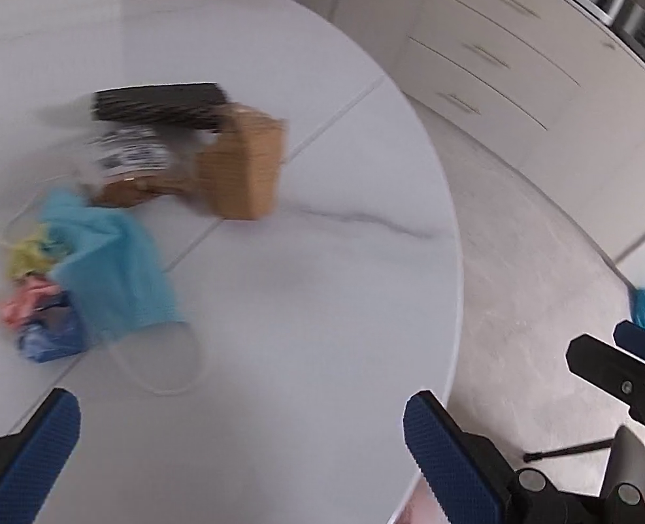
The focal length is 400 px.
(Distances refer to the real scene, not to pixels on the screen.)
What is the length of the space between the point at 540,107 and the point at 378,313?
1766 mm

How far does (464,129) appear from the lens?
185.7cm

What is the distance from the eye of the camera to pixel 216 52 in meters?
0.438

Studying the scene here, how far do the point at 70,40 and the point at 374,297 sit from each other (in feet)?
1.613

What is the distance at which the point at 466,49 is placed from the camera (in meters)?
1.568

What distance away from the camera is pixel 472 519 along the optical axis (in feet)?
0.233

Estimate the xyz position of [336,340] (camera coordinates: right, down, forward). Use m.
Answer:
(0.011, 0.055, 0.280)

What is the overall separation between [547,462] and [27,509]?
4.876 ft

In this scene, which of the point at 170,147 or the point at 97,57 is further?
the point at 97,57

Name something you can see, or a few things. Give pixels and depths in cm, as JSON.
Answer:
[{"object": "white round table", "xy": [314, 321], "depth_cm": 28.3}, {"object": "brown paper bag", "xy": [246, 170], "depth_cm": 28.5}, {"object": "blue face mask", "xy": [118, 268], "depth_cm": 22.8}, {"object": "labelled packet", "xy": [131, 157], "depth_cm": 27.8}]

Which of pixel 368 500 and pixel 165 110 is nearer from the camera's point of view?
pixel 368 500

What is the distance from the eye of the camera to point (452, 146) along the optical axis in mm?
1807

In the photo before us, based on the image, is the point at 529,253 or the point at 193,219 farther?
the point at 529,253

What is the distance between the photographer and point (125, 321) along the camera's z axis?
23.3cm

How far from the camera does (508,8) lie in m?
1.333

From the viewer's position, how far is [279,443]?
23.0 centimetres

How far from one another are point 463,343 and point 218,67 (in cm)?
110.5

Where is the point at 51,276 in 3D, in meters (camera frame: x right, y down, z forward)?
(-0.167, 0.007, 0.209)
